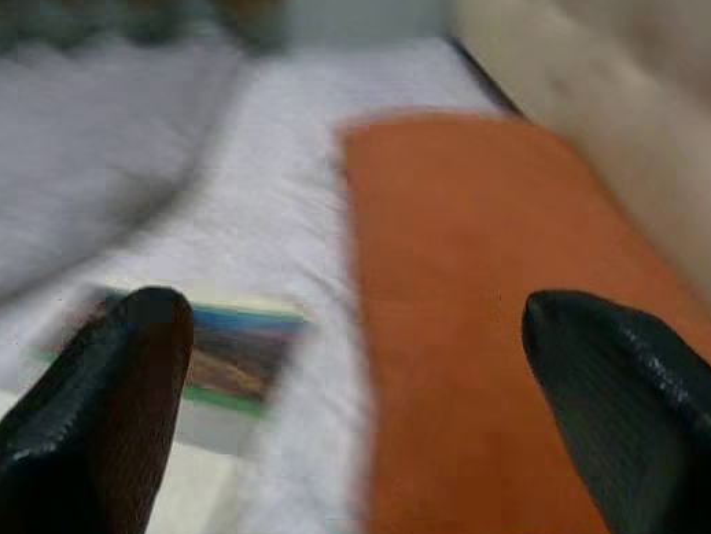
Question: Quick one: depth of the surface at (x=616, y=319)? In centimetres, please.
Answer: 8.1

Question: What is the direct line distance between the surface at (x=481, y=315) and the surface at (x=616, y=319)? In centimetres, please.
Answer: 23.7

Question: Does the surface at (x=552, y=113) fall at a range of less than 120 cm from the camera? Yes or no?
Answer: Yes.

